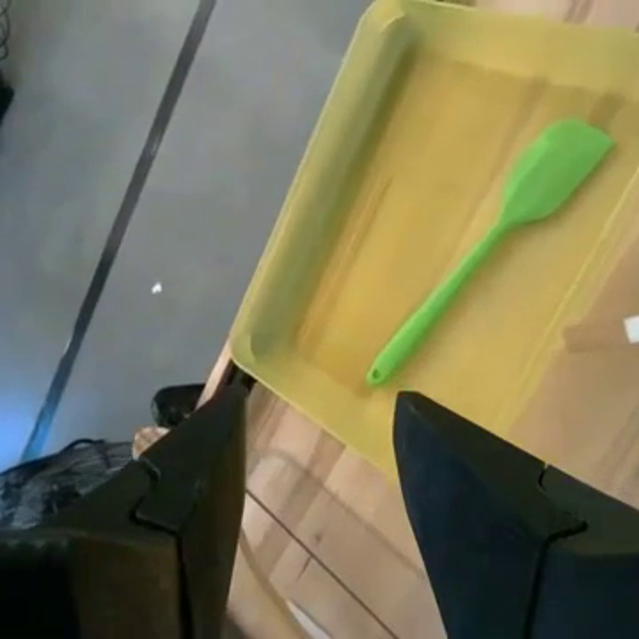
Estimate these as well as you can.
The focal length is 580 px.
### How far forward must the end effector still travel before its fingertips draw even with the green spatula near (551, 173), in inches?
9.9 in

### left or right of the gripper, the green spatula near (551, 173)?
Right

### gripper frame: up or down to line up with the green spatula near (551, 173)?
Up

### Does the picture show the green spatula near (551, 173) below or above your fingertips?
Above

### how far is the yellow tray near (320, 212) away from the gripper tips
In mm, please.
320 mm

